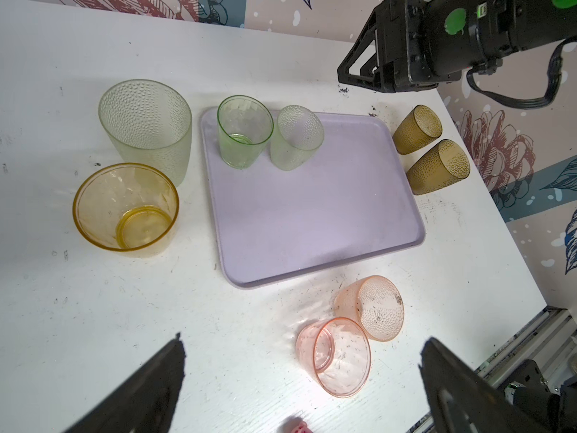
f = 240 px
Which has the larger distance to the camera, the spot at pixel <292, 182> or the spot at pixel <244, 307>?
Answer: The spot at pixel <292, 182>
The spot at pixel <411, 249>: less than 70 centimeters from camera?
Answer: Yep
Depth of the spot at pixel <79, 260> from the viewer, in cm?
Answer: 29 centimeters
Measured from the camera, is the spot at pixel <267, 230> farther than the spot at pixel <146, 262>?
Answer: Yep
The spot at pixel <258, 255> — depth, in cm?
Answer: 35 centimeters
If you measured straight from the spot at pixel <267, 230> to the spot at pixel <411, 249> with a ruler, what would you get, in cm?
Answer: 28 centimeters
